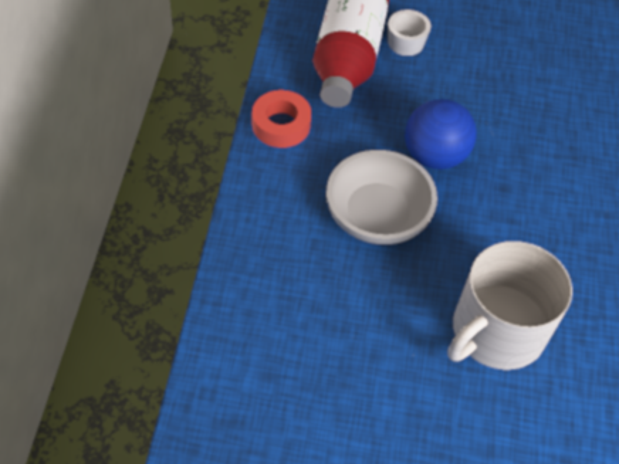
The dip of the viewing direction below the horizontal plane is 56°.
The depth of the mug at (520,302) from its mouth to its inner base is 7 centimeters.
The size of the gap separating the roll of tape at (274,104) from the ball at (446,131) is 9 centimeters.
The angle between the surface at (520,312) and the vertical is 90°.
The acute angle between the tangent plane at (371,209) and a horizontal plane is 0°.
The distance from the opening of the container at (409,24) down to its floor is 2 centimeters.
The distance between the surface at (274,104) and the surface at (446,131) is 18 centimeters.
